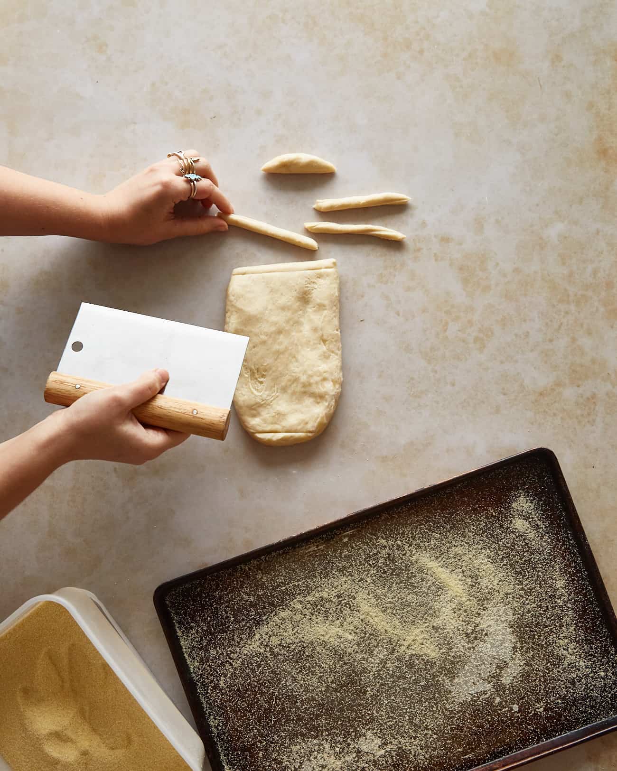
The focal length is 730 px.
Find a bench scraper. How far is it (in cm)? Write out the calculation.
Pixel: (151, 348)
Opposite edges: (65, 348), (234, 385)
Apparent size = sqrt((234 - 65)**2 + (385 - 348)**2) = 173 px
Actual size ~ 15.1 cm
Distance from the camera = focal length * actual size / apparent size = 730 * 15.1 / 173 = 63.7 cm
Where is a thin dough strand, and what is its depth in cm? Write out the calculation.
Pixel: (269, 230)
Opposite edges: (217, 214), (318, 246)
Apparent size = sqrt((318 - 217)**2 + (246 - 214)**2) = 106 px
Actual size ~ 10.7 cm
Distance from the camera = focal length * actual size / apparent size = 730 * 10.7 / 106 = 73.7 cm
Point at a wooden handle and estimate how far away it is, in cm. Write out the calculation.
Pixel: (148, 409)
Opposite edges: (46, 385), (228, 426)
Apparent size = sqrt((228 - 46)**2 + (426 - 385)**2) = 187 px
Actual size ~ 15.8 cm
Distance from the camera = focal length * actual size / apparent size = 730 * 15.8 / 187 = 61.7 cm
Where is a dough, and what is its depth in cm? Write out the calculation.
Pixel: (287, 348)
Opposite edges: (287, 263), (287, 443)
Apparent size = 443 - 263 = 180 px
Actual size ~ 18.0 cm
Distance from the camera = focal length * actual size / apparent size = 730 * 18.0 / 180 = 73.0 cm
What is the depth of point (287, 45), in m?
0.753
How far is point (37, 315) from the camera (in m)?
0.753
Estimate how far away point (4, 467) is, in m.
0.608
